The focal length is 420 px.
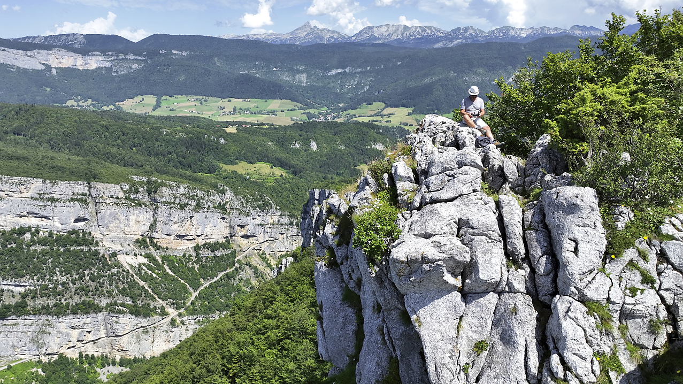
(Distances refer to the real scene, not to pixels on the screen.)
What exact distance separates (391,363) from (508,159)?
9.63m

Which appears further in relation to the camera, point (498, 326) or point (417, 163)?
point (417, 163)

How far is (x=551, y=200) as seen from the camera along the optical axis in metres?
14.2

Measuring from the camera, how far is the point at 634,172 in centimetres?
1404

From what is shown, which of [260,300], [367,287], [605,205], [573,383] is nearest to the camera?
[573,383]

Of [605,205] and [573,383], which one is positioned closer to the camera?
[573,383]

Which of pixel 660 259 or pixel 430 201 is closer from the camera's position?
pixel 660 259

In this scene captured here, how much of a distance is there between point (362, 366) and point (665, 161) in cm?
1349

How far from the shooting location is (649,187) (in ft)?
45.5

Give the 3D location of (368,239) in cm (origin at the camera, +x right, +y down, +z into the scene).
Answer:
(104, 184, 1641)

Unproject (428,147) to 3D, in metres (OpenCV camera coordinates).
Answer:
(4.35, -2.21, 21.16)

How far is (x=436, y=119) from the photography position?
24.3 meters

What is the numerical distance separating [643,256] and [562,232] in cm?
238

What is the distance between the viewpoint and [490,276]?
13.9m

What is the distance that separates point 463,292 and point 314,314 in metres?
18.9

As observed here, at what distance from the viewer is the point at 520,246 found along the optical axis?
1432 cm

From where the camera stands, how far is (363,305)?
20.0 metres

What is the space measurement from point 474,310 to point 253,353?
864 inches

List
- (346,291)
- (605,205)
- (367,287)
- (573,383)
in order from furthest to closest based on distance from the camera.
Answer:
(346,291), (367,287), (605,205), (573,383)

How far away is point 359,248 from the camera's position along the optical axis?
17.6 metres

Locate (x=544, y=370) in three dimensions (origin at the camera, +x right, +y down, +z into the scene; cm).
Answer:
(612, 537, 1269)

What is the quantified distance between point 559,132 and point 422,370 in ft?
34.2

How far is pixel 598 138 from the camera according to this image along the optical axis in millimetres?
15445
